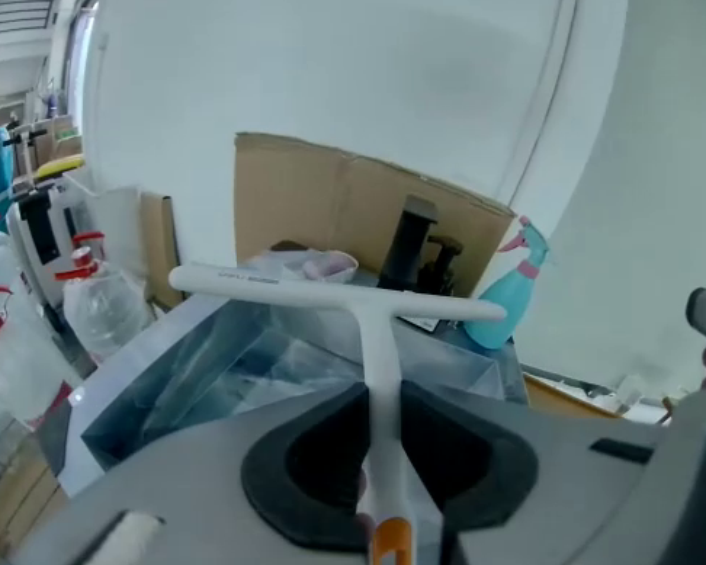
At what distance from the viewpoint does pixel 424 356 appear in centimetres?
33.5

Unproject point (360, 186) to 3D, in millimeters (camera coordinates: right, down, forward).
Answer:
(12, -176, 382)

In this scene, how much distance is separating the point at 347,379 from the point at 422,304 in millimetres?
295

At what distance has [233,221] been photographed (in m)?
0.559

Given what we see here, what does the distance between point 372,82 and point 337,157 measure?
0.151m

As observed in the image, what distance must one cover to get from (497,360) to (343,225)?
14.62 inches

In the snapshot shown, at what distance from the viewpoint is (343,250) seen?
17.86 inches

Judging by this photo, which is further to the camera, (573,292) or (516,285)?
(573,292)

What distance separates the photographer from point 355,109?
33.5 centimetres

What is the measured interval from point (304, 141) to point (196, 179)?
0.387m

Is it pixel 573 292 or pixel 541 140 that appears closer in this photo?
pixel 541 140

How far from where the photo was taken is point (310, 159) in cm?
39.3

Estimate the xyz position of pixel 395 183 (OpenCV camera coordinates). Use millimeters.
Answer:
(72, -173, 357)

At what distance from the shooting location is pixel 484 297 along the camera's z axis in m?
0.312

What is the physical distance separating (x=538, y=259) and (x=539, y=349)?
640 millimetres

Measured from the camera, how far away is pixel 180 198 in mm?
601

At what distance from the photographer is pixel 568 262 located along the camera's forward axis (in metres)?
0.464

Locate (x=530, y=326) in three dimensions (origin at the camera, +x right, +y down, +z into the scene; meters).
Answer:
(0.601, 0.154, 0.600)

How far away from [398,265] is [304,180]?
29.9 cm

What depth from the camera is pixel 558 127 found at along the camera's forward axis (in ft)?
0.712

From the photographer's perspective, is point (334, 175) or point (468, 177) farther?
point (334, 175)
